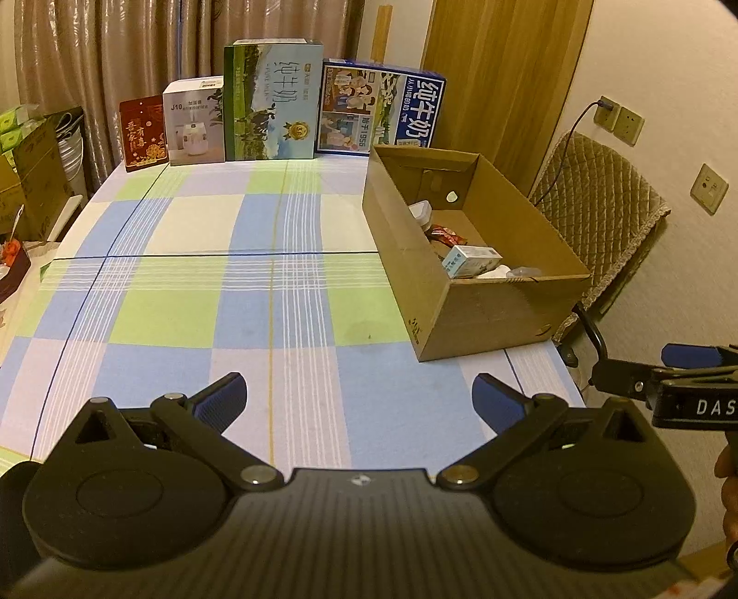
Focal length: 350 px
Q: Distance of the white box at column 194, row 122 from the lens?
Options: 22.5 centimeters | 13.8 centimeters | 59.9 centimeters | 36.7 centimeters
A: 59.9 centimeters
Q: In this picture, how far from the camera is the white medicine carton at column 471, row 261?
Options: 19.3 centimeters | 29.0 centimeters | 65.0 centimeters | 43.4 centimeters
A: 43.4 centimeters
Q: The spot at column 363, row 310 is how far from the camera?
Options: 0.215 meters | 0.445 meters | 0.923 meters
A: 0.445 meters
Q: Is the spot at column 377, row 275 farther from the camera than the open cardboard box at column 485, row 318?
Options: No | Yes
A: Yes
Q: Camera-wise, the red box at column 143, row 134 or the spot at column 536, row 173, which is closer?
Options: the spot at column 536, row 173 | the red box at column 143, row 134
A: the red box at column 143, row 134
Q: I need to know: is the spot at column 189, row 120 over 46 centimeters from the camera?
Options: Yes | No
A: Yes
